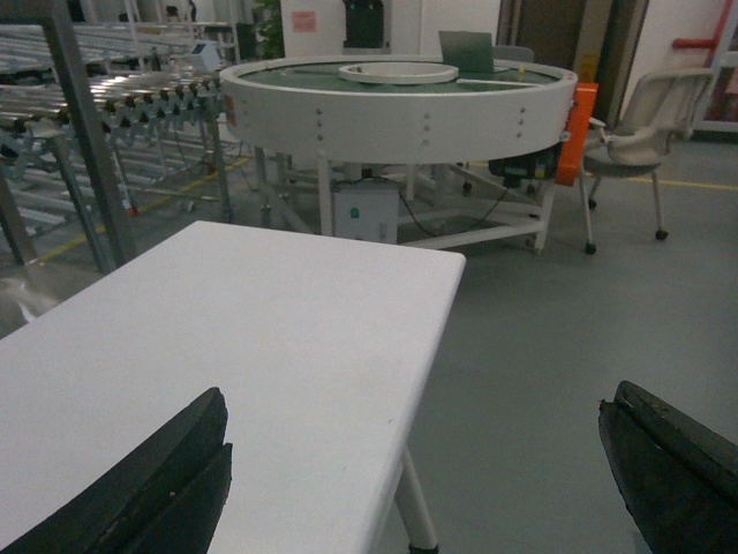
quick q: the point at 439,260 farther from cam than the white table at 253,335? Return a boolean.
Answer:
true
